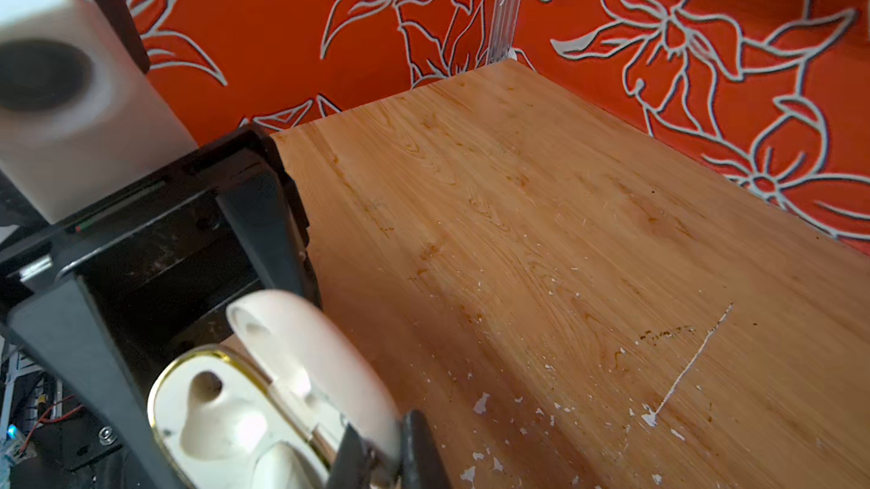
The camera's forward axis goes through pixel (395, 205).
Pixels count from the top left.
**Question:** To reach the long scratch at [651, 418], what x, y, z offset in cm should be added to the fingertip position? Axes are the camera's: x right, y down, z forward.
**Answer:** [22.6, 12.2, 24.9]

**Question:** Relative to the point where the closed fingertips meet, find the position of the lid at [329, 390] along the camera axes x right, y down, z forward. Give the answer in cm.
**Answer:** [-1.1, -1.2, -0.6]

